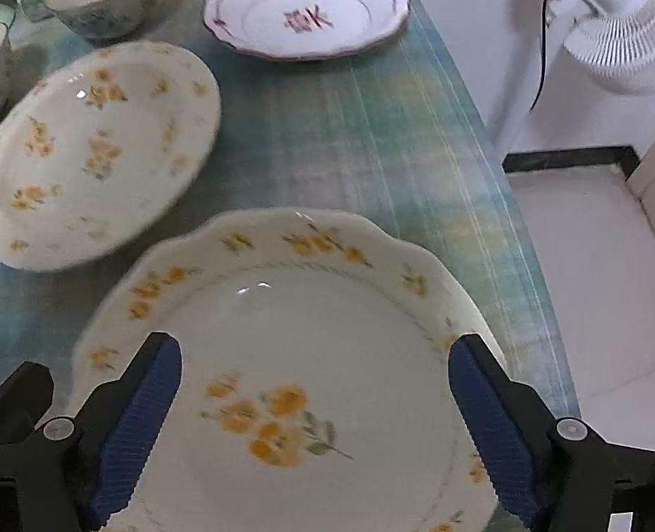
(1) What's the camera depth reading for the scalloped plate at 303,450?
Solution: Maybe 206 mm.
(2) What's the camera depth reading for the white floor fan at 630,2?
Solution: Maybe 395 mm.
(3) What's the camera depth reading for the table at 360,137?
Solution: Maybe 293 mm.
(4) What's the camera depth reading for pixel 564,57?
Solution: Maybe 757 mm.
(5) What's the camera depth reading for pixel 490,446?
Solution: Maybe 88 mm.
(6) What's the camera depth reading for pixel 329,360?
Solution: Maybe 228 mm.
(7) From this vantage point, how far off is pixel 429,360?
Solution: Looks like 214 mm.
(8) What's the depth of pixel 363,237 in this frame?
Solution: It's roughly 224 mm from the lens.
